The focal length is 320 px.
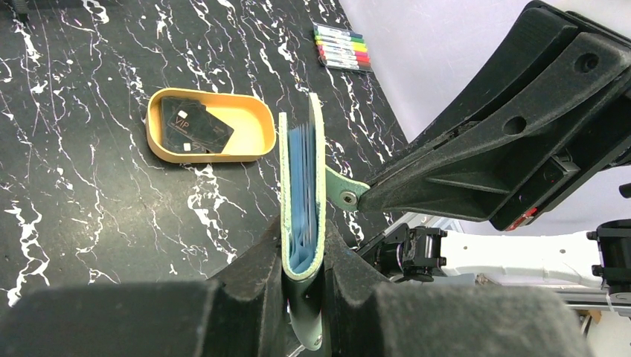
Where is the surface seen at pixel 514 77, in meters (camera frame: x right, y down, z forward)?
(0.094, -0.048, 0.146)

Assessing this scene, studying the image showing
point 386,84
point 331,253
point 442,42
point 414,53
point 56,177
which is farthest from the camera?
point 386,84

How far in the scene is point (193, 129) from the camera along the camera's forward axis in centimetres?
46.8

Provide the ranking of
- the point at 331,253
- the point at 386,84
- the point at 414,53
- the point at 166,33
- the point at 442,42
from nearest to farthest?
the point at 331,253 < the point at 166,33 < the point at 442,42 < the point at 414,53 < the point at 386,84

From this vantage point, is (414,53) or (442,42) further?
(414,53)

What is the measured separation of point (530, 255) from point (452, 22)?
18.46 inches

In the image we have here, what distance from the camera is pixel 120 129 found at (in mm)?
441

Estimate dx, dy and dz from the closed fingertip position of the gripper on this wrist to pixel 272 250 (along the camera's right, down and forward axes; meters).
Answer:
(-0.009, 0.003, -0.052)

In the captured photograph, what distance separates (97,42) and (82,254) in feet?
0.97

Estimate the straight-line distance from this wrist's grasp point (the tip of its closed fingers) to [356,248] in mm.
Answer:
492

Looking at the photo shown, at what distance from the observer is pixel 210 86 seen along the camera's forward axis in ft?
1.75

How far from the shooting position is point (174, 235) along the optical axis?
0.45 m

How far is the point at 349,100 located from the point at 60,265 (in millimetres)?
582

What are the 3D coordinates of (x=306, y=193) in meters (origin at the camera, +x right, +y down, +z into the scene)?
(-0.001, 0.004, 0.109)

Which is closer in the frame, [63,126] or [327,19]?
[63,126]

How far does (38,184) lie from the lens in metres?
0.38

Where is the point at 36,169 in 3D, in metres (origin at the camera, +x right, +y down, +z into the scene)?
(-0.326, -0.015, 0.379)

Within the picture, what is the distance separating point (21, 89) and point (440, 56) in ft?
2.35

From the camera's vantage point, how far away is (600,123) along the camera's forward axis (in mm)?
147

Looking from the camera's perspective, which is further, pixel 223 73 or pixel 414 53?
pixel 414 53

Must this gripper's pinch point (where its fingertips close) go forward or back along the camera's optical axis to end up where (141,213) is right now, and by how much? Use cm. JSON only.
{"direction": "forward", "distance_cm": 28.0}

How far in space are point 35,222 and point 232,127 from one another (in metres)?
0.28

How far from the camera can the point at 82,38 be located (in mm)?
444

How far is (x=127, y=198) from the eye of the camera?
0.42 m

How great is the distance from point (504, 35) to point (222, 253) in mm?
628

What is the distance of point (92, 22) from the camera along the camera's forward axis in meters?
0.46

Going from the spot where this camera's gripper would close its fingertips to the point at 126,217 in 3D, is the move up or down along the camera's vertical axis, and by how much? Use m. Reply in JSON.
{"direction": "down", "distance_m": 0.030}
